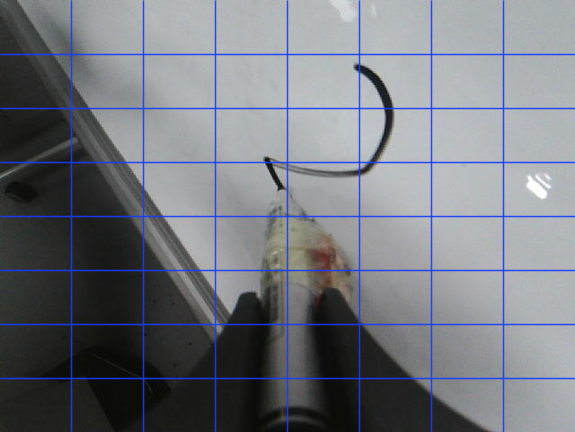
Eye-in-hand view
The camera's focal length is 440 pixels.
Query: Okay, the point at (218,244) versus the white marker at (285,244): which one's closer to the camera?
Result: The white marker at (285,244)
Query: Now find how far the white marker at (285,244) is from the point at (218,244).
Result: 11.1 centimeters
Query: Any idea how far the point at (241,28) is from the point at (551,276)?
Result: 16.7 centimeters
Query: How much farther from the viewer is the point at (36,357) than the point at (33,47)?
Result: 87.8 centimeters
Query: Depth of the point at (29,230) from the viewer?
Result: 130.4 centimeters
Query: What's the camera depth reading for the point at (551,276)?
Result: 15.4 centimeters
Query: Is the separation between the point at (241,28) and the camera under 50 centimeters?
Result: Yes
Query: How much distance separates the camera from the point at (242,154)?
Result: 21.9 centimeters
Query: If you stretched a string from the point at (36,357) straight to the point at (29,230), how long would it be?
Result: 36.6 centimeters
